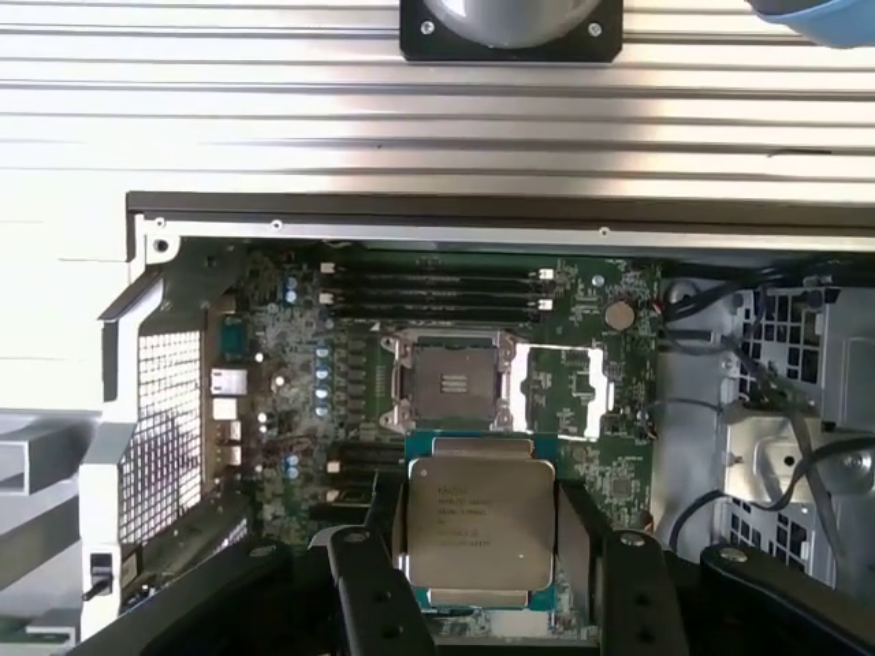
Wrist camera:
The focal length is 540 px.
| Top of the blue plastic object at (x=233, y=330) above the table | 37 mm |
